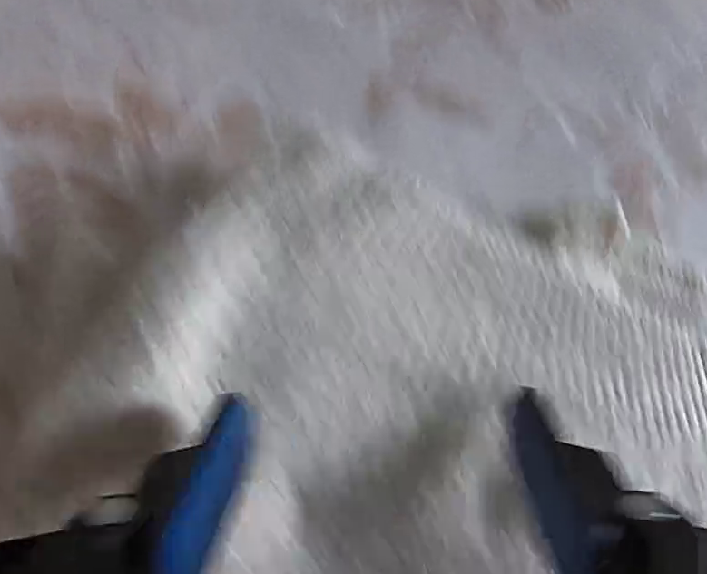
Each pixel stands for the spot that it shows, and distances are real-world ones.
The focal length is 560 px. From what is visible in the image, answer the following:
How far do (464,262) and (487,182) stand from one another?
47 mm

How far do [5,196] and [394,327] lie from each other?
0.489 ft

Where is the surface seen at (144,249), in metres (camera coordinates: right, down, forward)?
(-0.069, -0.012, 0.176)

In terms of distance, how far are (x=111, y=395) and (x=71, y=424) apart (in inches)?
0.60

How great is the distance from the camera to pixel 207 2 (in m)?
0.244

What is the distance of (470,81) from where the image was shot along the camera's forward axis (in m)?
0.264

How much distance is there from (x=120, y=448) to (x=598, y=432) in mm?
163

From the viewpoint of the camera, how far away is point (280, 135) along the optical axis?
216 millimetres

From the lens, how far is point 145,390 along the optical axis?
5.99 inches

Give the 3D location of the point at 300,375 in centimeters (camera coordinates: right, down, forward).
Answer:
(-1.6, 2.8, 17.1)

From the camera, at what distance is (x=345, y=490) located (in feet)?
0.522

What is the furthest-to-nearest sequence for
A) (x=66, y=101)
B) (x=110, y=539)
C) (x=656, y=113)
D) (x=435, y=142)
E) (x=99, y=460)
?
(x=656, y=113) > (x=435, y=142) > (x=66, y=101) > (x=99, y=460) > (x=110, y=539)

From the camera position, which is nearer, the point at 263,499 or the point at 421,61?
the point at 263,499

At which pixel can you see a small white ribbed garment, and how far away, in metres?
(397, 319), 0.189 metres

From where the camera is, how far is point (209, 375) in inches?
6.38

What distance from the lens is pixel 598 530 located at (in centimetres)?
7.4

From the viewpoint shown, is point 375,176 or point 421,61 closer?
point 375,176

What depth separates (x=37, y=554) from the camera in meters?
0.067
